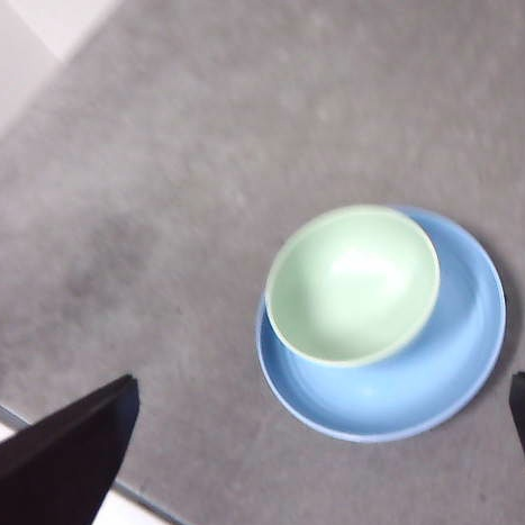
Which way should the wrist camera pan, left or right, to push the blue plate at (396, 398) out of the image soonest?
A: left
B: right
A
Does the green bowl at (353, 280) fall inside the left half of the frame?
A: no
B: yes
A
